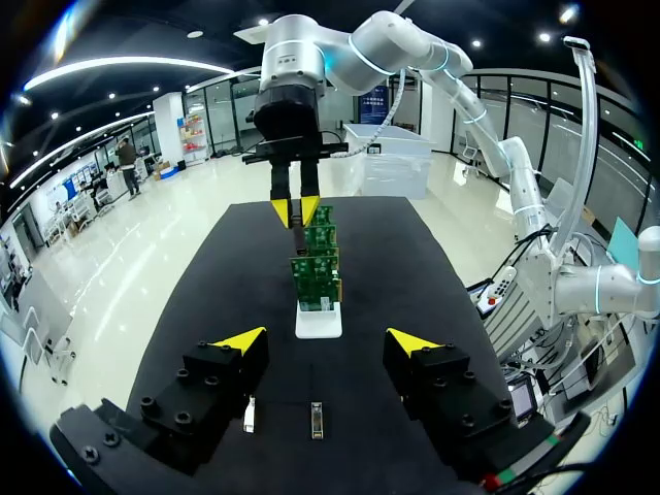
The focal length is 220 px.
Given the modules at (317, 421) and the spot at (336, 75), return the one farther from the camera.

The spot at (336, 75).

Figure out whether the spot at (468, 144) or the spot at (215, 163) is nearer the camera.

The spot at (468, 144).

What's the z-distance of the spot at (267, 107) from the camera?

178 millimeters.

please estimate depth for the spot at (491, 240)

1846 millimeters.

